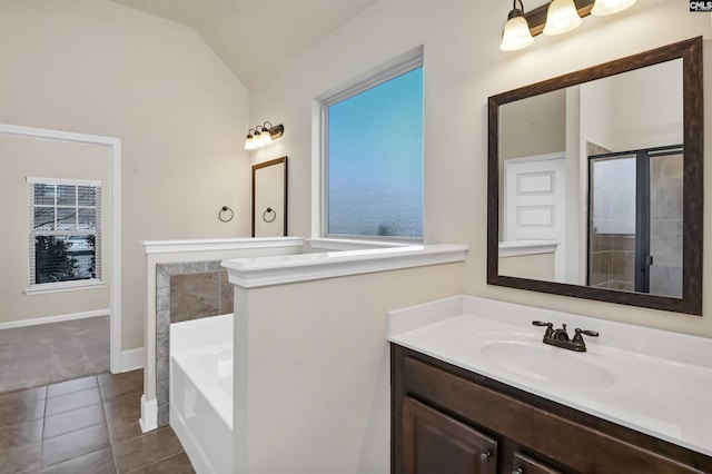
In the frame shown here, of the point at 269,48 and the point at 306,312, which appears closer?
the point at 306,312

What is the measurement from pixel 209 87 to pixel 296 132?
1269 millimetres

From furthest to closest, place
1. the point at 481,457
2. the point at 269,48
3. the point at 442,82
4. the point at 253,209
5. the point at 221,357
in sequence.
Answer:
the point at 253,209 > the point at 269,48 > the point at 221,357 > the point at 442,82 > the point at 481,457

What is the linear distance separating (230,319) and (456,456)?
181 centimetres

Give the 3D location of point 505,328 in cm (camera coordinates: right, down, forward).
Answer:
(68, 42, 161)

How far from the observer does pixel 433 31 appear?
2006 mm

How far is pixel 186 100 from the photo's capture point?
3521 mm

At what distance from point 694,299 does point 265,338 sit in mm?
1447

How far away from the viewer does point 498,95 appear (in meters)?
1.70

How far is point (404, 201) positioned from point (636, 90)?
4.39 feet

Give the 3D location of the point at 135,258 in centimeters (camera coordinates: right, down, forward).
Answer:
(-203, 20, 324)

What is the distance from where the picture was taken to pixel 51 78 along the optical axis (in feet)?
9.46

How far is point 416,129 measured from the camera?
2299mm

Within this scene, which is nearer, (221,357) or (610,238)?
(610,238)

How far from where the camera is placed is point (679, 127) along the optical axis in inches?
48.1

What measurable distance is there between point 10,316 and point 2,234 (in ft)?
3.27

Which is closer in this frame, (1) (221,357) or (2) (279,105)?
(1) (221,357)

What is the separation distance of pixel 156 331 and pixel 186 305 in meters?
0.22

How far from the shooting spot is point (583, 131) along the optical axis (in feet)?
4.91

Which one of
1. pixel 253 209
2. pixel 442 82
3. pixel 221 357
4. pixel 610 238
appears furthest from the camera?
pixel 253 209

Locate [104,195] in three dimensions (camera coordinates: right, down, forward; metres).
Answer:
(-3.21, -0.53, 4.49)

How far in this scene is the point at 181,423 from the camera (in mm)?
2078

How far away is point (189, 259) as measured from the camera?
235 cm
